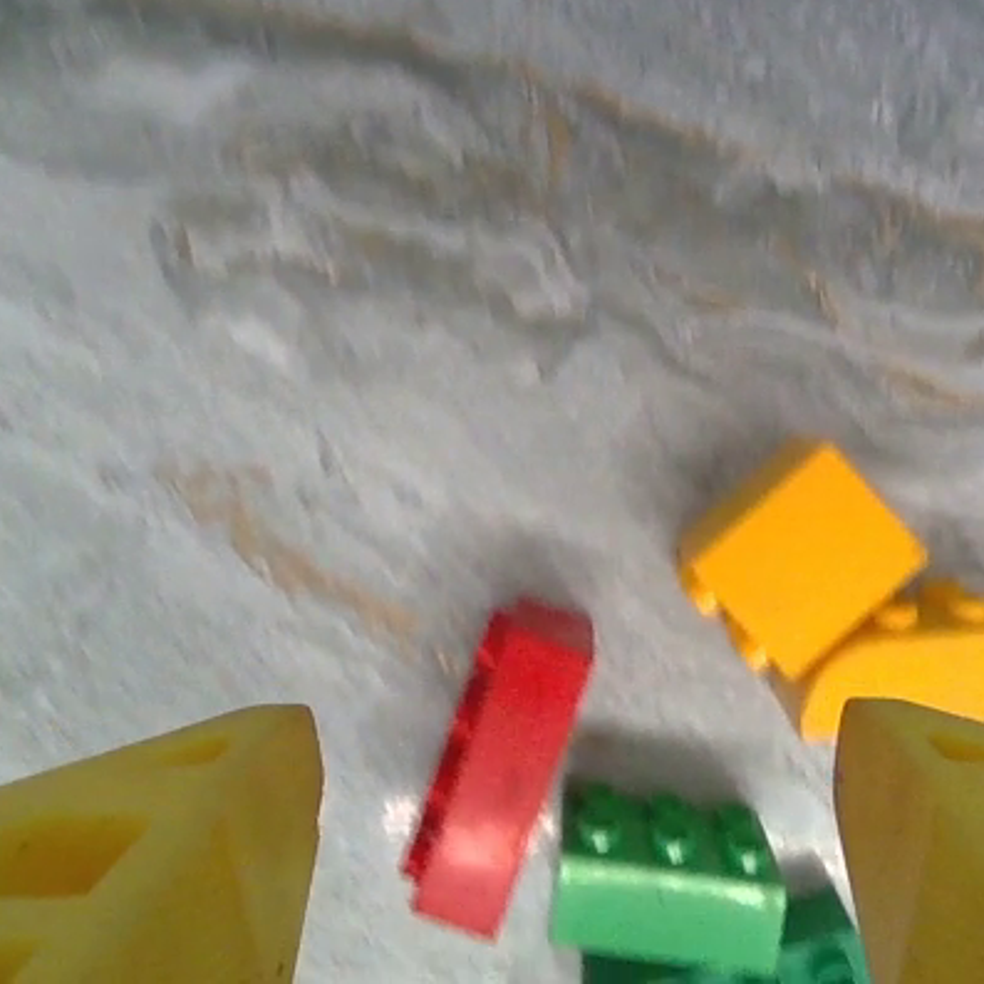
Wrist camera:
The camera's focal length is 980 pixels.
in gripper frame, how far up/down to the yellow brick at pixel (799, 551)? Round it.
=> down: 4 centimetres
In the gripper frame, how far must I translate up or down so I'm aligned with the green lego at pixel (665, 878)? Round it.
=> down: 11 centimetres
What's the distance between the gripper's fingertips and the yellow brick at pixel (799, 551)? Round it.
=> 12 centimetres
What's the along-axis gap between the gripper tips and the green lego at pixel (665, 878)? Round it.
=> 7 centimetres
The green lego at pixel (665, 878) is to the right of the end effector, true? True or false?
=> true
